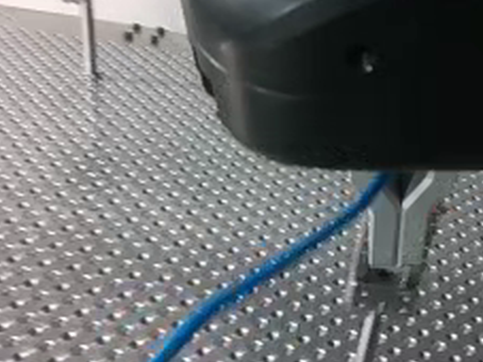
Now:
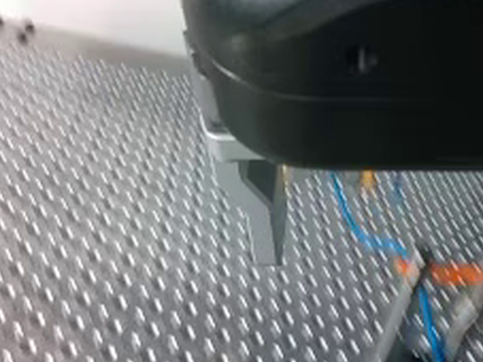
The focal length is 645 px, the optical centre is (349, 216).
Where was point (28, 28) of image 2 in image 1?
[160, 33]
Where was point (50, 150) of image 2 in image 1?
[166, 129]
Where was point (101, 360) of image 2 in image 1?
[187, 288]
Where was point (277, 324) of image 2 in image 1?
[331, 269]
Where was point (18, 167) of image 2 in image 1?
[140, 143]
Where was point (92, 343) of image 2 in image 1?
[182, 275]
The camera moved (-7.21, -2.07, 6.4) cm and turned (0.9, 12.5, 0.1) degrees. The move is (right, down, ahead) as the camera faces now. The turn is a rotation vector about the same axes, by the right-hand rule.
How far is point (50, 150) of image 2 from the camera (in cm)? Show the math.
Match in image 1: (166, 129)
Lens distortion: small
Without the rotation = (166, 129) rotated by (-0.9, -12.5, -0.1) degrees = (2, 132)
Parallax in x = 2 - 50 = -48 px
Pixels from centre = 2 - 349 = -347 px
Depth = (focal length * move right - pixels from centre * move ahead) / parallax = (645 * (-7.21) - (-347) * 6.4) / (-48) = (-4650.45 - (-2220.8)) / (-48) = -2429.65 / (-48) = 50.6 cm
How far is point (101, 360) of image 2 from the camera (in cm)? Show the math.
Match in image 1: (187, 288)
Lens distortion: small
Without the rotation = (187, 288) rotated by (-0.9, -12.5, -0.1) degrees = (26, 305)
Parallax in x = 26 - 101 = -75 px
Pixels from centre = 26 - 349 = -323 px
Depth = (focal length * move right - pixels from centre * move ahead) / parallax = (645 * (-7.21) - (-323) * 6.4) / (-75) = (-4650.45 - (-2067.2)) / (-75) = -2583.25 / (-75) = 34.4 cm
